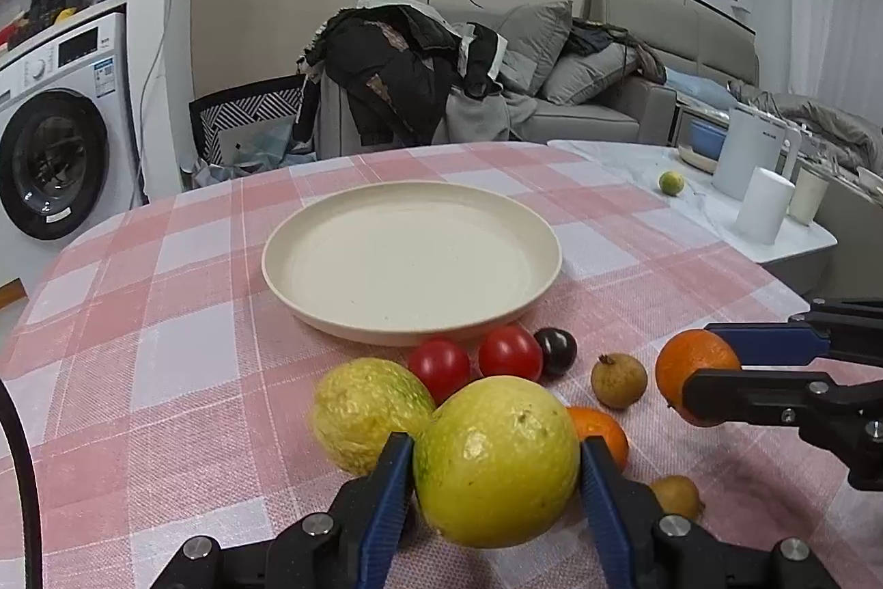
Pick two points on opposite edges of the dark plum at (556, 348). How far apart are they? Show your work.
Physical size ≈ 2.5 cm
Opposite edges: (552, 327), (563, 375)
Size in the image = √((563 - 552)² + (375 - 327)²) = 49 px
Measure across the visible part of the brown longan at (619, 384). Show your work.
Physical size ≈ 2.8 cm
Opposite edges: (619, 353), (619, 411)
Size in the image = 411 - 353 = 58 px
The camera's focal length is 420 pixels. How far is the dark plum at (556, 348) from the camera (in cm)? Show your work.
Distance = focal length · physical size / size in the image = 420 · 2.5 / 49 = 21.4 cm
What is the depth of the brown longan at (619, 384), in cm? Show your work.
Distance = focal length · physical size / size in the image = 420 · 2.8 / 58 = 20.3 cm
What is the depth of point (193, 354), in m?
0.197
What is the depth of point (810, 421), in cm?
10.2
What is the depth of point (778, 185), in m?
0.574
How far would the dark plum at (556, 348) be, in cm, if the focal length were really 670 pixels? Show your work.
Distance = focal length · physical size / size in the image = 670 · 2.5 / 49 = 34.2 cm
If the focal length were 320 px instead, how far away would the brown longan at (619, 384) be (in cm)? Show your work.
Distance = focal length · physical size / size in the image = 320 · 2.8 / 58 = 15.4 cm
